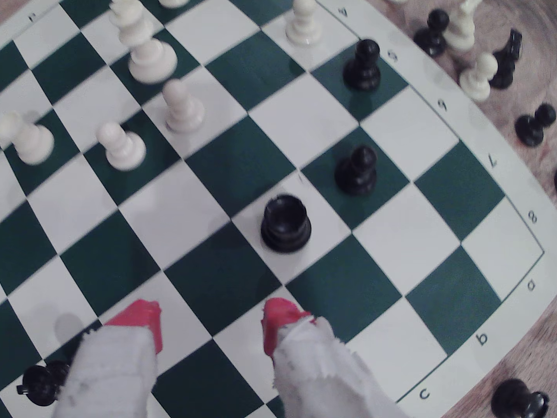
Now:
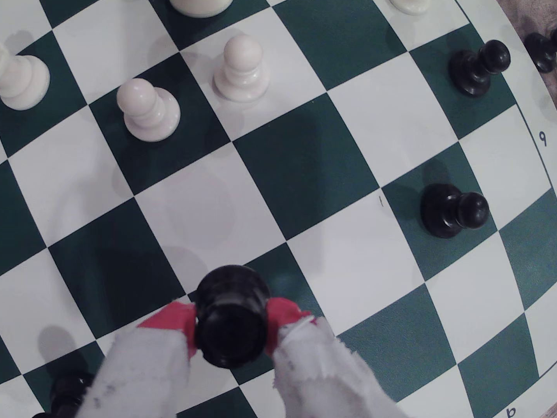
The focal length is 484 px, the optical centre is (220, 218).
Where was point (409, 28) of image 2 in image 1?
[308, 56]
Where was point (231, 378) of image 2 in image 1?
[205, 334]
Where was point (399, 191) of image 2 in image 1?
[315, 169]
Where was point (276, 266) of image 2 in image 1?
[226, 240]
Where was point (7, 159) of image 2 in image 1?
[26, 199]
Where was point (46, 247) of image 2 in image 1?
[58, 255]
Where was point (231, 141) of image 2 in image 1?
[182, 159]
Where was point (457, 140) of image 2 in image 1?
[358, 123]
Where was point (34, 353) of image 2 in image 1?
[52, 339]
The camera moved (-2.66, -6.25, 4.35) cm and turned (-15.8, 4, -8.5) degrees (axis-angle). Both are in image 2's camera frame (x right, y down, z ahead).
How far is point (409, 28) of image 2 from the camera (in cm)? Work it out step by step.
Match in image 1: (308, 56)
Lens distortion: too large to triangulate
Estimated depth ~ 15.2 cm
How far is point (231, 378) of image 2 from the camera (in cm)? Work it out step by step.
Match in image 1: (205, 334)
Lens distortion: too large to triangulate
Estimated depth ~ 15.4 cm
